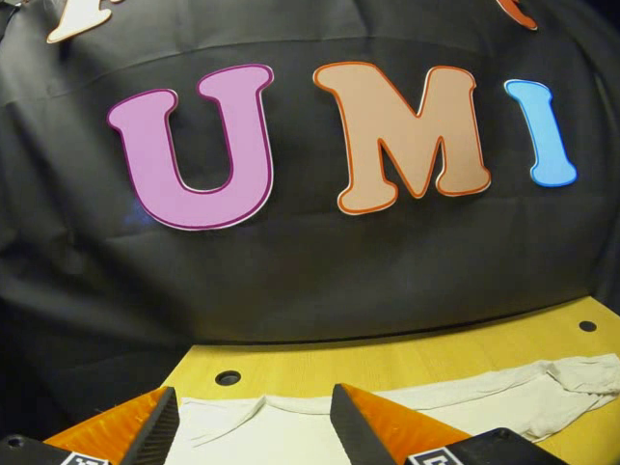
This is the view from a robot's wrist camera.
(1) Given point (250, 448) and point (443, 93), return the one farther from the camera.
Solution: point (443, 93)
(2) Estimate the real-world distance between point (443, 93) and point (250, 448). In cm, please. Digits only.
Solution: 76.2
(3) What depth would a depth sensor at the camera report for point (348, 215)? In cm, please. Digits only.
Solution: 54.8
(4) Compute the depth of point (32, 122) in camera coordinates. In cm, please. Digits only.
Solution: 43.2
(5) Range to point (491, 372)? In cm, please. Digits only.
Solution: 44.5
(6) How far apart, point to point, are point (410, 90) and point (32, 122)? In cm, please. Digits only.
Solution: 78.6
